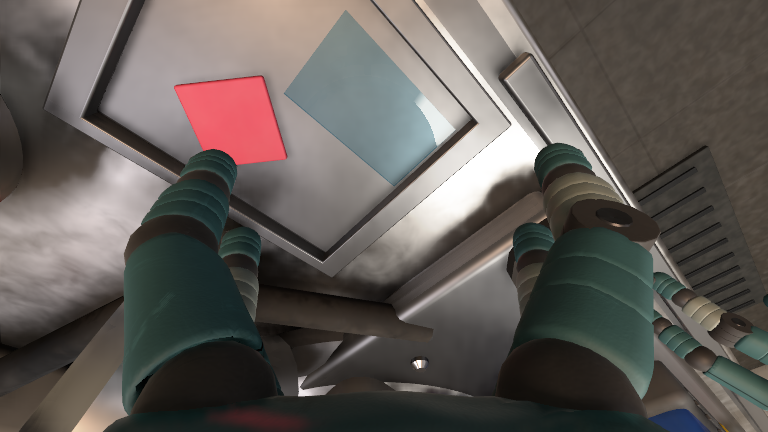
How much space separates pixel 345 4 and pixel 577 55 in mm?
1200

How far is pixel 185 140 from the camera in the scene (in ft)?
1.219

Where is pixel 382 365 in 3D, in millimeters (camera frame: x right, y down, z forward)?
(-3, 294, 590)

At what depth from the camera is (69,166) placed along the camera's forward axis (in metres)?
0.399

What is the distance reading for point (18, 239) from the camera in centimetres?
46.1

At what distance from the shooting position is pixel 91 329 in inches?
17.13

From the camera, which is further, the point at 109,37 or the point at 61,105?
the point at 61,105

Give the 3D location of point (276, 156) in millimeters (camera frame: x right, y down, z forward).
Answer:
(-137, -76, 381)

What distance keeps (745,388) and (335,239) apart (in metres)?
0.433

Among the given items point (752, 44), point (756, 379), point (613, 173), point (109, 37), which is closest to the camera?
point (756, 379)

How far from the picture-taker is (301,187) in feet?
1.369

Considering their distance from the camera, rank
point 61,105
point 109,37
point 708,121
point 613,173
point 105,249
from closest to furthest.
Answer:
point 109,37 < point 61,105 < point 613,173 < point 105,249 < point 708,121

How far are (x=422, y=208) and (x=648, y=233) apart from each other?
1.321ft

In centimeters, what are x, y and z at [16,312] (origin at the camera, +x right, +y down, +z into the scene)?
(-67.6, 17.8, 55.1)

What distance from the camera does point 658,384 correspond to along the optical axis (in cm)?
60.8

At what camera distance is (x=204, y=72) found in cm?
33.0

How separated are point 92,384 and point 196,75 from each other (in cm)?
30.8

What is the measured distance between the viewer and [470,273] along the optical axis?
0.458 metres

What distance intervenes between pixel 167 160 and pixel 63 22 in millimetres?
159

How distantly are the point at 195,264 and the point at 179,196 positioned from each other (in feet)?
0.106

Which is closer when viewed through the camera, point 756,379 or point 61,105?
point 756,379

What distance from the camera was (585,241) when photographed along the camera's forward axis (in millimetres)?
63

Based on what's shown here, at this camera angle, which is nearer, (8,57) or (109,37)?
(109,37)
